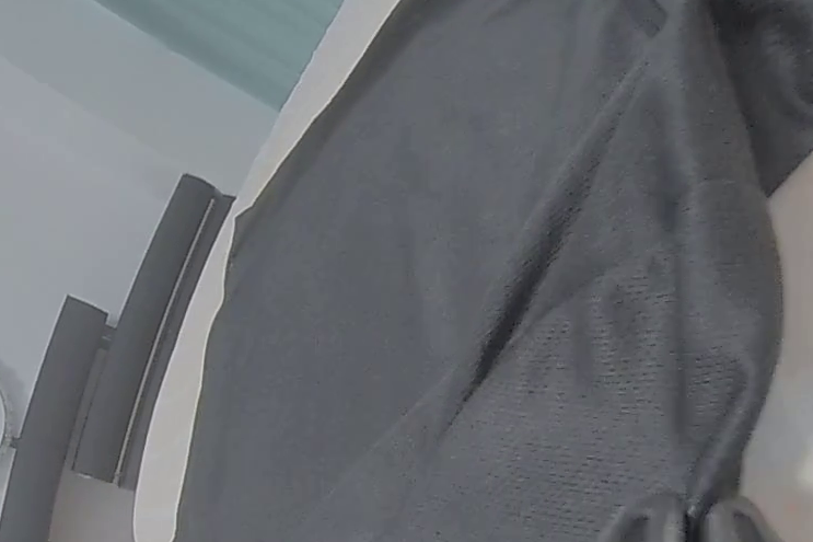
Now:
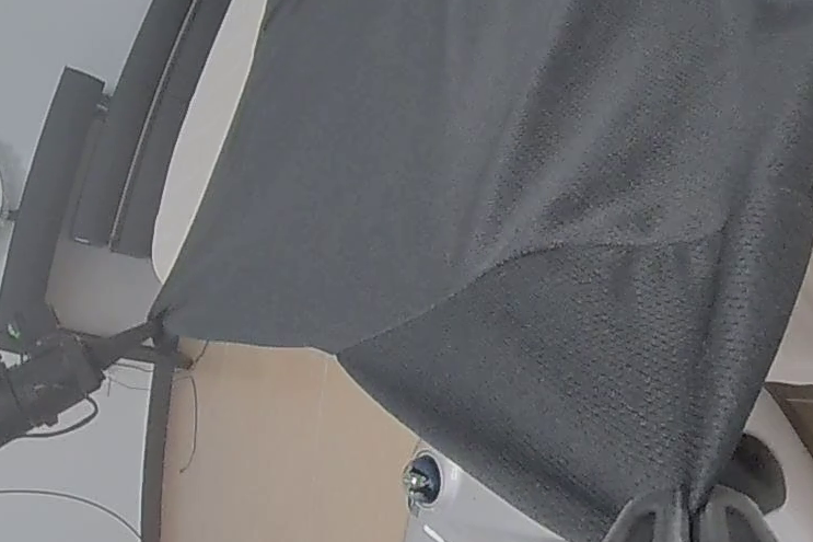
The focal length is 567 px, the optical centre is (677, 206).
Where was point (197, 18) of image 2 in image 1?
[199, 248]
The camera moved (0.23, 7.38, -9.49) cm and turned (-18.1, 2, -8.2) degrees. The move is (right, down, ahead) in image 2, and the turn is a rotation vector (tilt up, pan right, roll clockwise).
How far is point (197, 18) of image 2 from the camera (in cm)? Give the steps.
Match in image 1: (199, 248)
Lens distortion: too large to triangulate
Estimated depth ~ 174.3 cm
